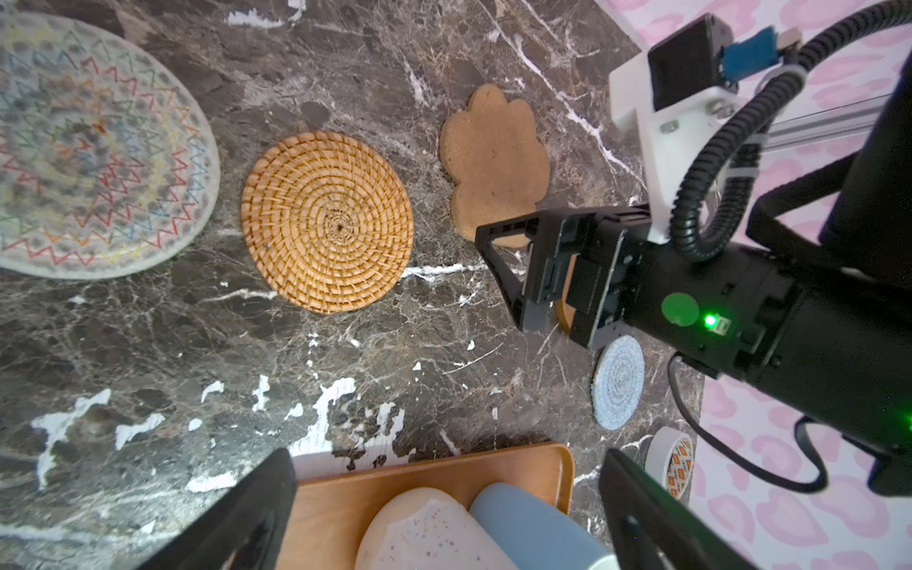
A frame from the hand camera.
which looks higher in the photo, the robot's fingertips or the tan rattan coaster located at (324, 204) the tan rattan coaster located at (324, 204)
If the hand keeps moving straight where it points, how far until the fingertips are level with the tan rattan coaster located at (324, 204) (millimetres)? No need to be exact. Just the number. 141
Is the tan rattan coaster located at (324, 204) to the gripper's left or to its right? left
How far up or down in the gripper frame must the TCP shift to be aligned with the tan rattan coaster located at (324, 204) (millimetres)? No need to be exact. up: 39
